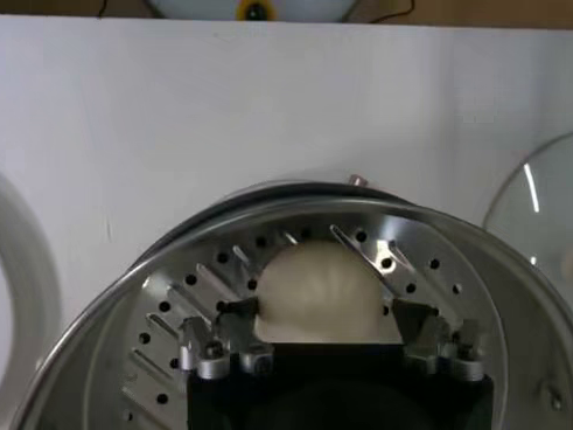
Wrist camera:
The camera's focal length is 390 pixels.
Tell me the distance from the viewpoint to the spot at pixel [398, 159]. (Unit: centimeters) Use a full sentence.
In camera coordinates, the spot at pixel [398, 159] has a depth of 38.0 centimeters.
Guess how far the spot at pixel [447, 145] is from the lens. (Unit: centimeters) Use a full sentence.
From the lens, the spot at pixel [447, 145] is about 38.6 centimeters away.
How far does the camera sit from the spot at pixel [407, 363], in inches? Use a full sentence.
The spot at pixel [407, 363] appears at a camera distance of 5.8 inches.
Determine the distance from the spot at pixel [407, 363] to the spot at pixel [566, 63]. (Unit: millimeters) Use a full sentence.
Taking depth into account, the spot at pixel [407, 363] and the spot at pixel [566, 63] are 409 millimeters apart.
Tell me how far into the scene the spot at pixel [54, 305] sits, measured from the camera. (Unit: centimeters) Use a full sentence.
The camera sees the spot at pixel [54, 305] at a depth of 36.6 centimeters.
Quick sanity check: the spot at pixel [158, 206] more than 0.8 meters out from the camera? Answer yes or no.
No.
